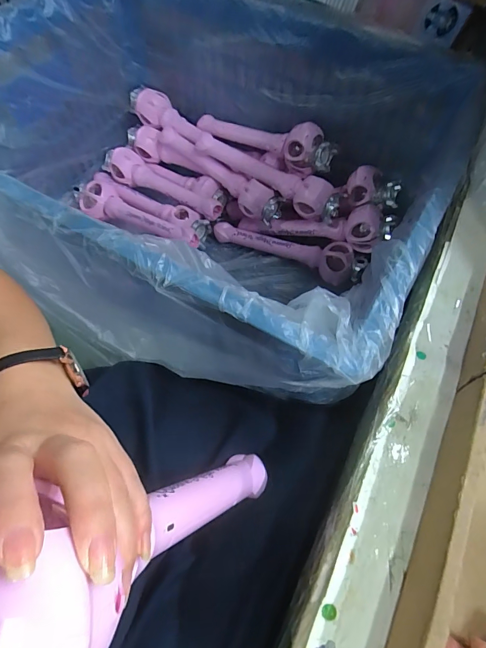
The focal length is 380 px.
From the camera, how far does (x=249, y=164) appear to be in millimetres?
844

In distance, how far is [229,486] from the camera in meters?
0.344

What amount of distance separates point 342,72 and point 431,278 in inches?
19.60

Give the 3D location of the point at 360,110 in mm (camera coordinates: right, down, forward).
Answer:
(233, -425, 748)

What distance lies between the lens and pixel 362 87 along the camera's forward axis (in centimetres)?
71.8

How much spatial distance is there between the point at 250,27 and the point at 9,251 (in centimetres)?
59.8

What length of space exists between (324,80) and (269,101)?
0.130m

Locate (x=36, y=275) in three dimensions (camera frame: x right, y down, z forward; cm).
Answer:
(-26.3, -6.2, 47.9)

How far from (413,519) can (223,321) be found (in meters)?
0.254

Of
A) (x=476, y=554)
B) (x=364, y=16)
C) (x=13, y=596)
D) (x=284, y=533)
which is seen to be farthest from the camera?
(x=364, y=16)

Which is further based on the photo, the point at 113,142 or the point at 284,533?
the point at 113,142

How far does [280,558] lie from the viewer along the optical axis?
38.7cm

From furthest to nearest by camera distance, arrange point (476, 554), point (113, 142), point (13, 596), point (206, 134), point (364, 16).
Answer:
point (113, 142) > point (206, 134) > point (364, 16) > point (476, 554) > point (13, 596)

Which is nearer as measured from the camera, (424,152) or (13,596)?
(13,596)

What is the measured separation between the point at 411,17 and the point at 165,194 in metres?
0.600

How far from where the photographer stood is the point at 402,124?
0.727 metres

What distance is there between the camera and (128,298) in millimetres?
480

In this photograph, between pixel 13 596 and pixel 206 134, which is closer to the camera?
pixel 13 596

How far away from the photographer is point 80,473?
0.502 feet

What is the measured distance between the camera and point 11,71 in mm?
684

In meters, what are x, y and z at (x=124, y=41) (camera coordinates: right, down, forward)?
(-0.262, -0.628, 0.837)

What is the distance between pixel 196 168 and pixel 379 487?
0.832 meters

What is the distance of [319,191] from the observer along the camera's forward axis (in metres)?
0.782
